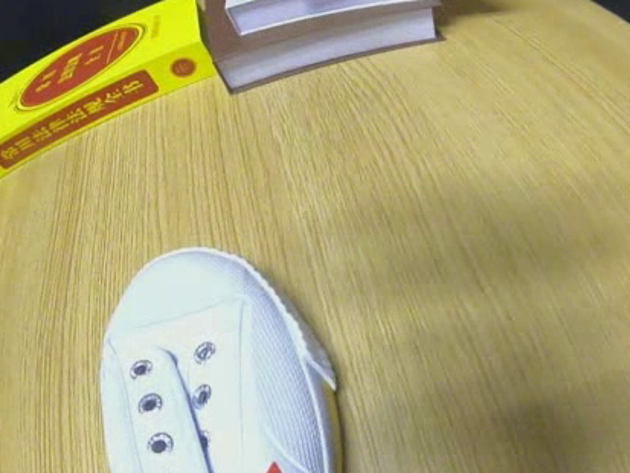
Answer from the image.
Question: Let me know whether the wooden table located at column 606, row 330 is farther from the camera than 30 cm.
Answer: No.

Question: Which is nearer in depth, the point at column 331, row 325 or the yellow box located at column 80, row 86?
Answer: The point at column 331, row 325.

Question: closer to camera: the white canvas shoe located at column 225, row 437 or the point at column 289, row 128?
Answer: The white canvas shoe located at column 225, row 437.

